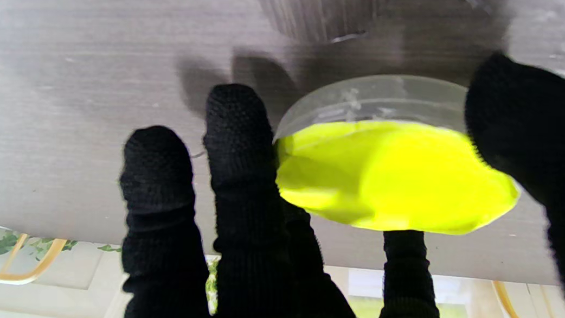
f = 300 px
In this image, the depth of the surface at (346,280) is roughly 461 mm.
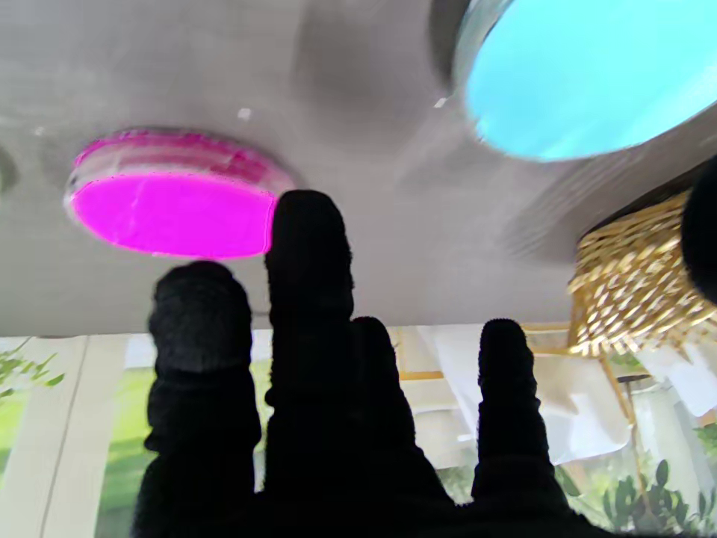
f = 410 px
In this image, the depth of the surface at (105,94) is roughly 130 mm.
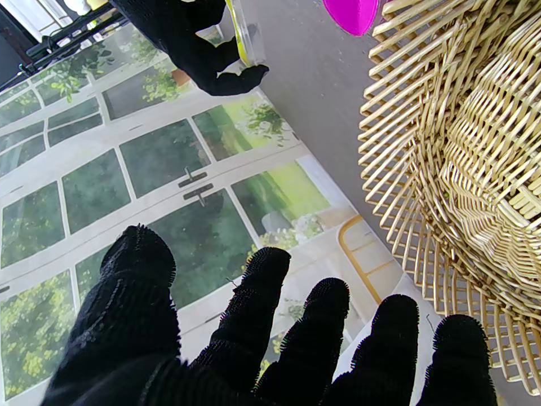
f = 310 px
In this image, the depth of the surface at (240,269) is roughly 628 mm.
